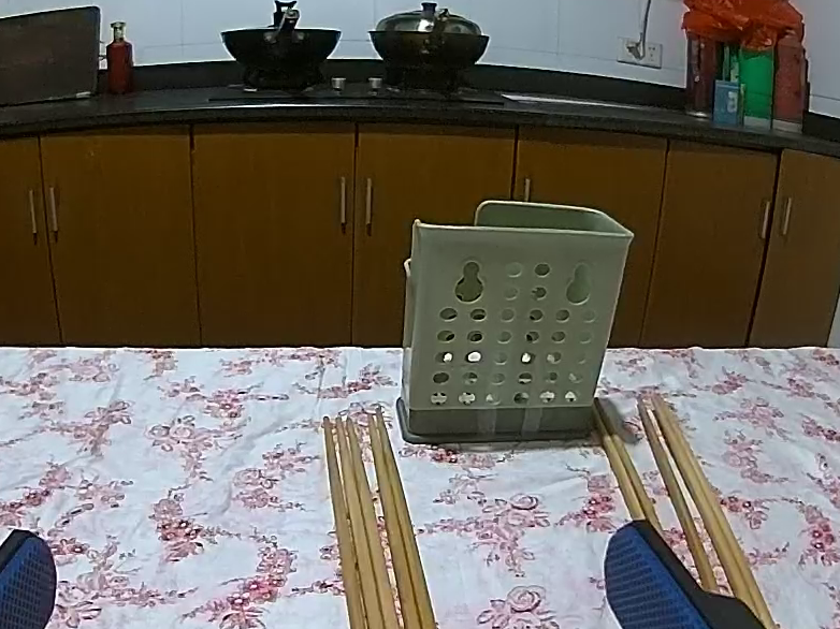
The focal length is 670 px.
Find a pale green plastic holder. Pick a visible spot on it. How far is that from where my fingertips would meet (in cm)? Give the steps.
Where the fingertips would meet: at (329, 514), depth ≈ 13.1 cm
Pale green plastic holder: at (515, 296), depth ≈ 38.1 cm
Forward = object depth − fingertip depth = 38.1 − 13.1 = 25.0 cm
Right of the fingertips ≈ 10.9 cm
Down from the fingertips ≈ -6.1 cm
Distance = √(forward² + right² + down²) = √(25.0² + 10.9² + (-6.1)²) = 27.9 cm
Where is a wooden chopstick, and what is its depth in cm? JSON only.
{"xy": [407, 557], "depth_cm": 31.6}
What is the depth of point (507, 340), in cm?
39.5
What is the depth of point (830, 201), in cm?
152.2
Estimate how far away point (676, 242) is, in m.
1.576
